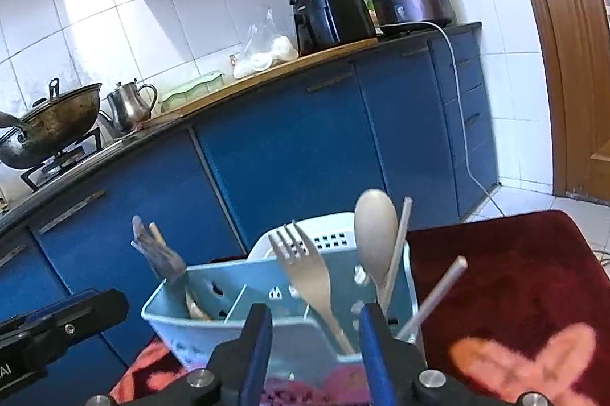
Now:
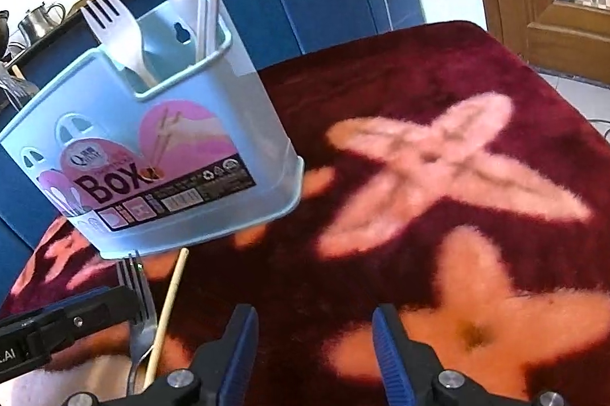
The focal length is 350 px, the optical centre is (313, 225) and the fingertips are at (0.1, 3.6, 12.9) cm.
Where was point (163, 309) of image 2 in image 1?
out of view
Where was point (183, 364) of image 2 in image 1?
out of view
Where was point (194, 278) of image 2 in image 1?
out of view
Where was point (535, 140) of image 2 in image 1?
[607, 379]
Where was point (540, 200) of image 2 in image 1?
out of view
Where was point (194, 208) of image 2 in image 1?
out of view
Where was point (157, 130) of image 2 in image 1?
[342, 379]
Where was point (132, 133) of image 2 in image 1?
[320, 377]
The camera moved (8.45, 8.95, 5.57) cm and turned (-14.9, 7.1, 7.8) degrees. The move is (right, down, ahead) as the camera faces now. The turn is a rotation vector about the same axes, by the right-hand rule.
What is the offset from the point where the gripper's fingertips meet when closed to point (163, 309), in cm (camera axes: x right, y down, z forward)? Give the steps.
In image 1: out of view, so can't triangulate
Depth ≈ 17.6 cm
Right of the camera ≈ -8.3 cm
Down from the camera ≈ 4.7 cm
Offset = (right, down, depth) - fingertips = (-8.3, 4.7, 17.6) - (0.1, 3.6, 12.9) = (-8.4, 1.1, 4.7) cm
Between the fingers? no
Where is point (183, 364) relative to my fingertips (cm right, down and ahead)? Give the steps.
In image 1: out of view, so can't triangulate
Depth ≈ 15.2 cm
Right of the camera ≈ -6.3 cm
Down from the camera ≈ 6.8 cm
Offset = (right, down, depth) - fingertips = (-6.3, 6.8, 15.2) - (0.1, 3.6, 12.9) = (-6.4, 3.2, 2.3) cm
Between the fingers? no
